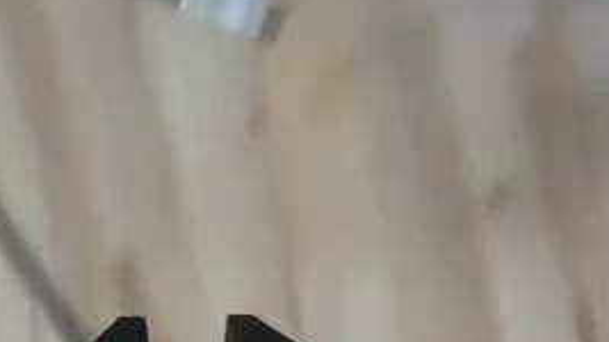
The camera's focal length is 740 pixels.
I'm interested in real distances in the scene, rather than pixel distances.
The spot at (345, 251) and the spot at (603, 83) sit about 5.6 in from each other.
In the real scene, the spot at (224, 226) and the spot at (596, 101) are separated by 7.3 in, point to point.
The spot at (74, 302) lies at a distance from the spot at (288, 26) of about 6.8 in.
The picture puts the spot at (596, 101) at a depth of 15.4 in.
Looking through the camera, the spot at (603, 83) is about 15.4 in away.
